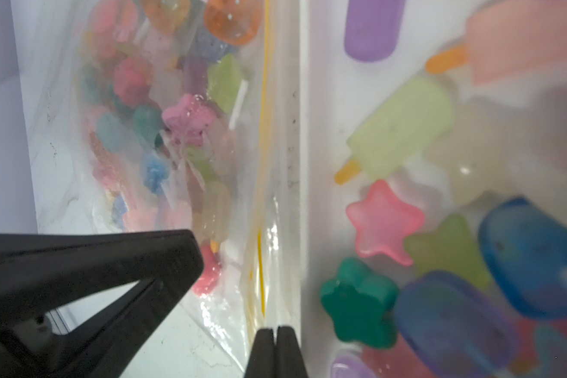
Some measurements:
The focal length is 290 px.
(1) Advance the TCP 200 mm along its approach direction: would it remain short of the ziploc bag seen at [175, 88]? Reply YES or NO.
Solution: NO.
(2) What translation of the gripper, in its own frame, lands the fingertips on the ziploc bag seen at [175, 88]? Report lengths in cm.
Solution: Left 4.8 cm; up 6.1 cm; forward 8.2 cm.
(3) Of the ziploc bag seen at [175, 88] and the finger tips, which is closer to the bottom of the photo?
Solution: The finger tips.
